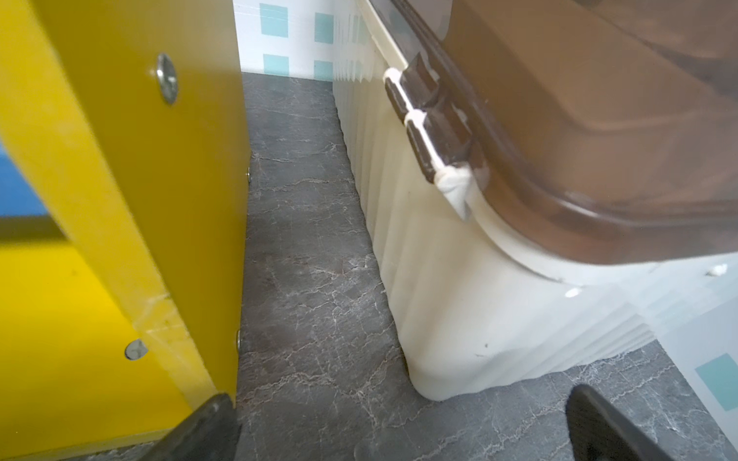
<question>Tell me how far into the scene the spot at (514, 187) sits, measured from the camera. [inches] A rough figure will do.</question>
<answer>3 inches.</answer>
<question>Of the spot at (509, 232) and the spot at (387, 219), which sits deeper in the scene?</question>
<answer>The spot at (387, 219).</answer>
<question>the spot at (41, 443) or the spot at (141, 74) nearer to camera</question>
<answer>The spot at (141, 74).</answer>
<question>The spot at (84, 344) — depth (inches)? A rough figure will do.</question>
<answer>7 inches.</answer>
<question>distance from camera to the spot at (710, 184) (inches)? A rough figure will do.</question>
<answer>3 inches.</answer>
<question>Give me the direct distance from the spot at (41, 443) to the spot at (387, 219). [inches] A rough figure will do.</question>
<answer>7 inches.</answer>
